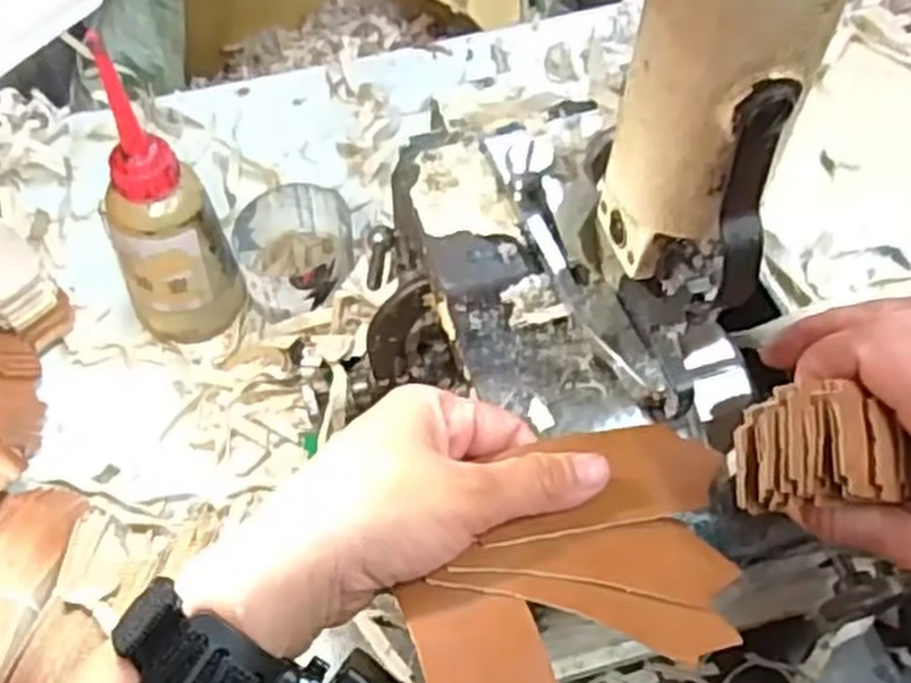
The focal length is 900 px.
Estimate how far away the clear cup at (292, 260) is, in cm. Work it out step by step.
Edges: (292, 183), (292, 317)
Real span ≈ 7.9 cm
Apparent span = 317 - 183 = 134 px
Depth = focal length · real span / apparent span = 900 · 7.9 / 134 = 53.1 cm
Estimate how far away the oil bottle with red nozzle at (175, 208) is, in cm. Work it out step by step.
Edges: (87, 36), (210, 340)
Real span ≈ 17.3 cm
Apparent span = √((210 - 87)² + (340 - 36)²) = 328 px
Depth = focal length · real span / apparent span = 900 · 17.3 / 328 = 47.5 cm
